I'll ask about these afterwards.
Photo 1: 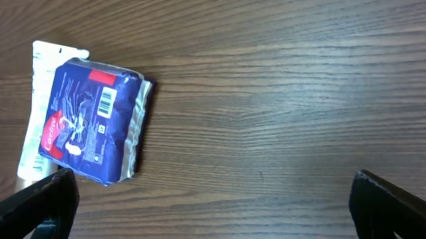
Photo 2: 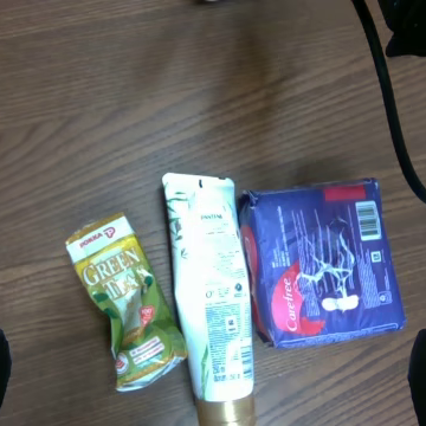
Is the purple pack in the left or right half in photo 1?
left

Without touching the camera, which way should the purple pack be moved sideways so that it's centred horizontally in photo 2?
left

